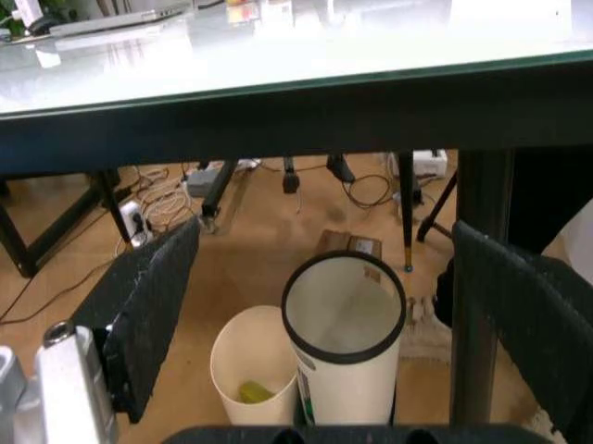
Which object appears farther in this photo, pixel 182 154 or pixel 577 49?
pixel 182 154

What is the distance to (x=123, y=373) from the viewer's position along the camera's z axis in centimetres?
7.5

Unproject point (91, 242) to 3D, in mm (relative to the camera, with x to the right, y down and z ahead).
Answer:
(-1089, 80, 1593)

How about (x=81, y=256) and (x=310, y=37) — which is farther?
(x=81, y=256)

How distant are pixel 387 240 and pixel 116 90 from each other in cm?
123.0

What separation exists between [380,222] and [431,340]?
1.959 feet

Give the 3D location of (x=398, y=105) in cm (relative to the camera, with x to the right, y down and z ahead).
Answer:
(6.5, -5.5, 18.8)

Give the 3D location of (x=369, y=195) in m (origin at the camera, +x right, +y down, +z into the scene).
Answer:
(0.391, -0.108, 1.586)

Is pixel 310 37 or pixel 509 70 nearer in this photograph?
pixel 509 70

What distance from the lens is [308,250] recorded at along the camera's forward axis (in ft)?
4.451

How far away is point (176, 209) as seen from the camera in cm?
171.9

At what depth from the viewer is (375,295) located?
0.622 metres

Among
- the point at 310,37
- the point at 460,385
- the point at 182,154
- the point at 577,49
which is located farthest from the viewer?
the point at 460,385

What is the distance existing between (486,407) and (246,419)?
1.558 feet

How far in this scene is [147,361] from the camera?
0.085m

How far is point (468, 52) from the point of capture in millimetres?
187

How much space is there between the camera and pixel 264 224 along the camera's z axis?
153.2 cm

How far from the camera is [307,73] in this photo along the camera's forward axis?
0.201 meters

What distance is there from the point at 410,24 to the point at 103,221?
1907 mm

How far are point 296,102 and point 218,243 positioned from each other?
1326 millimetres

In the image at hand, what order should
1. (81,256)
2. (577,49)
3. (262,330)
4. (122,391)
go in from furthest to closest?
(81,256) → (262,330) → (577,49) → (122,391)

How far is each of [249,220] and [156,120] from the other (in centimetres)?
134.6

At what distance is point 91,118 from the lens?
0.769ft
